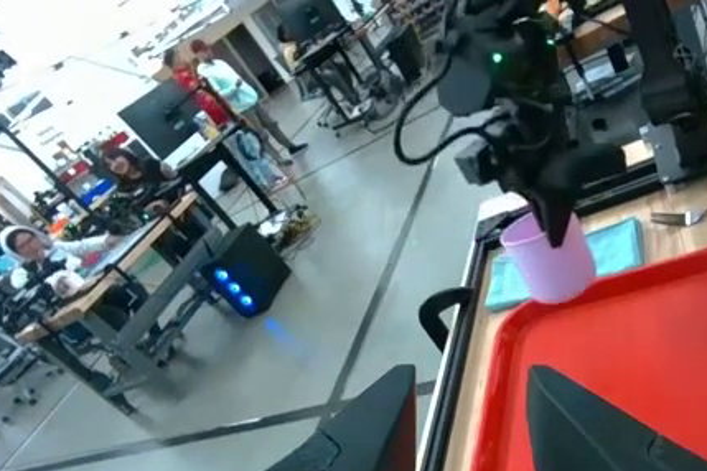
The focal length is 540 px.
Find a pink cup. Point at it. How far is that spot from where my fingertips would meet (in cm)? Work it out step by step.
Where the fingertips would meet: pixel (479, 394), depth: about 11.0 cm
Pink cup: pixel (556, 270), depth: about 58.1 cm
Forward = object depth - fingertip depth = 58.1 - 11.0 = 47.1 cm
Right of the fingertips: about 12.7 cm
Down from the fingertips: about -5.2 cm
Distance = sqrt(forward^2 + right^2 + down^2) = sqrt(47.1^2 + 12.7^2 + (-5.2)^2) = 49.1 cm
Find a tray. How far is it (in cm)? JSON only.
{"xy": [692, 338], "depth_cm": 57.7}
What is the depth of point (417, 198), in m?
3.709
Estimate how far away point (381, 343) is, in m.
2.600
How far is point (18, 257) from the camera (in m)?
3.271
